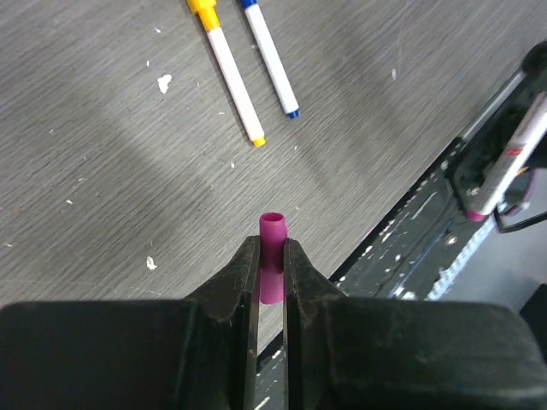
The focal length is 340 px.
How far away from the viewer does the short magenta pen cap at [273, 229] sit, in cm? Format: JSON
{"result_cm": 13.9}
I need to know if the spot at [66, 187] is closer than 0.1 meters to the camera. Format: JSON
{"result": false}
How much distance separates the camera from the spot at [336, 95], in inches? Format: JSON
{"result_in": 9.8}
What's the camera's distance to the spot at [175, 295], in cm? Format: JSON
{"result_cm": 21.5}
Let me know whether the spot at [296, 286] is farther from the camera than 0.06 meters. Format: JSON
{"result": true}
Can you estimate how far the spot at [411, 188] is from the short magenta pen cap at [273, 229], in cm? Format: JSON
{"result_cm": 21.7}
